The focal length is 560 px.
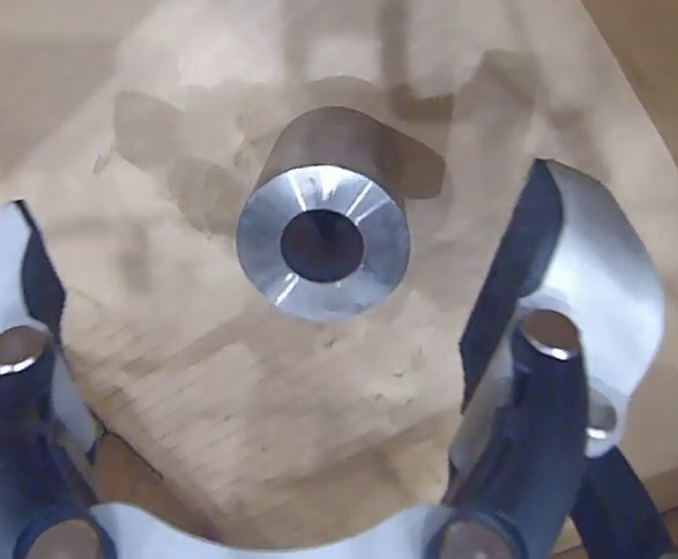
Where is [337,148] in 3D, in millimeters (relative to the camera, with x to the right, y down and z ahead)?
(-1, -28, 125)

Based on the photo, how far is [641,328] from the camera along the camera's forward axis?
0.286 feet

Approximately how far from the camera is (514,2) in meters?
0.138

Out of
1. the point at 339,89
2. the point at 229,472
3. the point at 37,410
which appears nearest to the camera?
the point at 37,410

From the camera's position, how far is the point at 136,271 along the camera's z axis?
0.191 m

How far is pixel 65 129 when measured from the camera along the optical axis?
0.164 m

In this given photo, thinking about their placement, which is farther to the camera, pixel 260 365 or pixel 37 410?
pixel 260 365

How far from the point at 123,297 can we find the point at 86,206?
3.6 centimetres

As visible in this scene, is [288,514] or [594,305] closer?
[594,305]

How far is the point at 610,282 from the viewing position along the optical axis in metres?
0.088

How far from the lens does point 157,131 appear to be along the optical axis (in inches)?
6.42

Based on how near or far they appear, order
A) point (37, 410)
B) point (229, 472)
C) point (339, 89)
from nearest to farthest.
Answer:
point (37, 410) < point (339, 89) < point (229, 472)

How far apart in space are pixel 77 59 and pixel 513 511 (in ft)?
0.507

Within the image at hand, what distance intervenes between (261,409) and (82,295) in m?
0.077

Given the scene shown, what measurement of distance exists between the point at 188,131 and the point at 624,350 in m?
0.127

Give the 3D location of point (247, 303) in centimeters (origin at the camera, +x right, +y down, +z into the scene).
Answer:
(-3.2, 0.9, 19.5)

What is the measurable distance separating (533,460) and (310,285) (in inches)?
2.56

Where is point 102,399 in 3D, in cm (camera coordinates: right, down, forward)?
(-9.1, 4.7, 22.3)

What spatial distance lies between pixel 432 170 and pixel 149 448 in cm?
15.7

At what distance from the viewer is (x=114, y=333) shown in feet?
0.674

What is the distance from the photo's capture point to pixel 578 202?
0.306ft

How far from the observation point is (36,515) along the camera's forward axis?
68 millimetres
